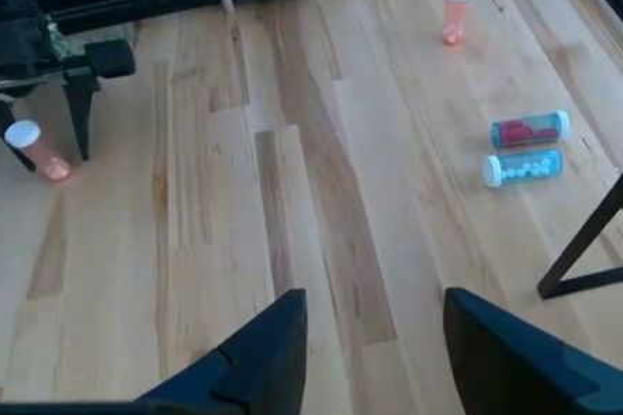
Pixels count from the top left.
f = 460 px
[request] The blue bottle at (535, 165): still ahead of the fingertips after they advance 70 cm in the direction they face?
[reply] Nope.
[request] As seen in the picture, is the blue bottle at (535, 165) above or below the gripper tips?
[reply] In the picture, the blue bottle at (535, 165) is above the gripper tips.
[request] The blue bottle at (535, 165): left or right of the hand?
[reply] Right, no doubt.
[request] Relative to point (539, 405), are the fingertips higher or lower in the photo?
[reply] The fingertips are higher in the photo.
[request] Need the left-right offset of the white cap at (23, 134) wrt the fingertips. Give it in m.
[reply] Something like 0.290 m to the left.
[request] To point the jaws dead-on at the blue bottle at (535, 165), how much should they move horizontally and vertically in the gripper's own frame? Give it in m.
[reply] You'd move 0.158 m to the right and 0.032 m down.
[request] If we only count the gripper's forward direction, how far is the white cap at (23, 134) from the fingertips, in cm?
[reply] Still 30.4 cm.
